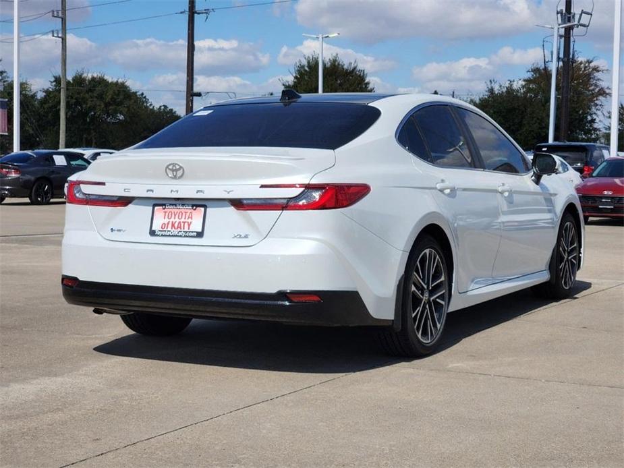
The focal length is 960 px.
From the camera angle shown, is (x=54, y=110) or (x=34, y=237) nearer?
(x=34, y=237)

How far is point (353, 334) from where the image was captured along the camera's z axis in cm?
679

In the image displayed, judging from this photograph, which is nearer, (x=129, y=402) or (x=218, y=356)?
(x=129, y=402)

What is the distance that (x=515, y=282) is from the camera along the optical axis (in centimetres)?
734

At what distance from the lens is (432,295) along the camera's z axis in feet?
19.9

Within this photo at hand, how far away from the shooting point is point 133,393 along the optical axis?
5008mm

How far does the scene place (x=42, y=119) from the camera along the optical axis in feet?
254

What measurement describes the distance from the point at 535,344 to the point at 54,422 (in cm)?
335

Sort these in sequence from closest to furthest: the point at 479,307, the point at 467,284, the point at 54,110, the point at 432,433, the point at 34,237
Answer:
the point at 432,433 → the point at 467,284 → the point at 479,307 → the point at 34,237 → the point at 54,110

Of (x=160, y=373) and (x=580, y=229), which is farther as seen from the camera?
(x=580, y=229)

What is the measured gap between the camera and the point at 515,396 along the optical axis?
500cm

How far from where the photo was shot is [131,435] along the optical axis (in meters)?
4.23

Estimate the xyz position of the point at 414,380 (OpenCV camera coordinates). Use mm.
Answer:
(566, 811, 5328)

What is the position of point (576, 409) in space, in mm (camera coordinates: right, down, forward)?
(1301, 865, 4746)

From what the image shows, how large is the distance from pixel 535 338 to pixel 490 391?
5.54 feet

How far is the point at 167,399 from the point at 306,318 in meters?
0.84

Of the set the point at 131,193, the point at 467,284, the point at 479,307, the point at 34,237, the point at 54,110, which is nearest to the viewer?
the point at 131,193

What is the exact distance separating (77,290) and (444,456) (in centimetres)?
257

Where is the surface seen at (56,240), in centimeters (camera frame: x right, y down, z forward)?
(-372, 9, 1404)

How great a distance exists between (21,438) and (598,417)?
266cm

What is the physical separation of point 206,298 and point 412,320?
1.31 m

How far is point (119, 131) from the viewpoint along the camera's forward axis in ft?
261

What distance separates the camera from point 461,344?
6441 millimetres
